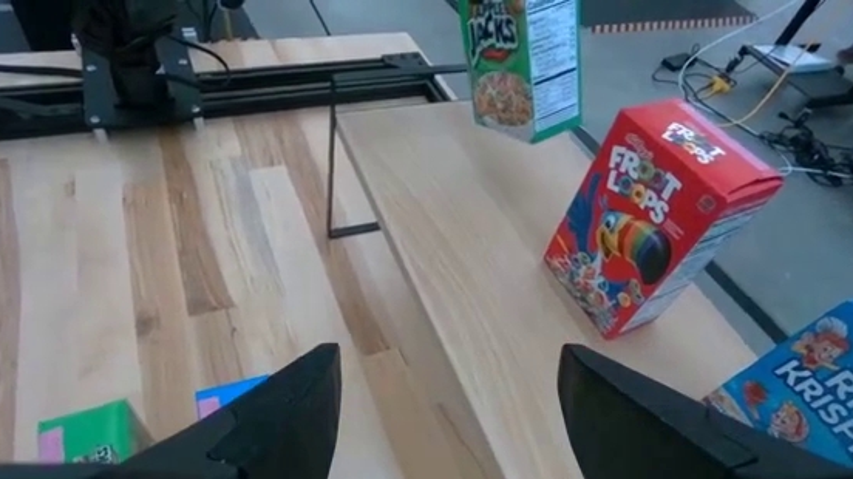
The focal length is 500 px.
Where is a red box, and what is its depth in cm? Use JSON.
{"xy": [676, 184], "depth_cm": 23.6}
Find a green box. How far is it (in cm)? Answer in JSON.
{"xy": [518, 31], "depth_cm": 30.9}
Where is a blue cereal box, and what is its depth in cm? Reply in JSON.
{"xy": [813, 394], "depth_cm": 20.5}
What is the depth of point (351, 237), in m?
0.531
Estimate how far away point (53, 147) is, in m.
0.546
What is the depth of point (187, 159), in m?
0.565
